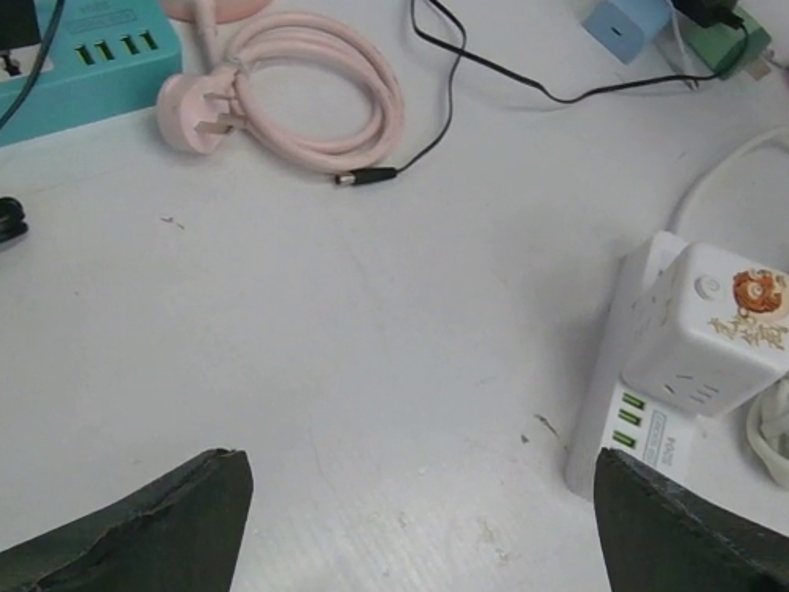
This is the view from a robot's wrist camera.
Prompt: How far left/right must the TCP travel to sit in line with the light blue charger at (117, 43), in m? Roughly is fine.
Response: Around 0.14 m left.

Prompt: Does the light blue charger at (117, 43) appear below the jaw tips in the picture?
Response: No.

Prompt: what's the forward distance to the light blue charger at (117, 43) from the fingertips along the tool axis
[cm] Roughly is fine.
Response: Roughly 24 cm ahead of the tips.

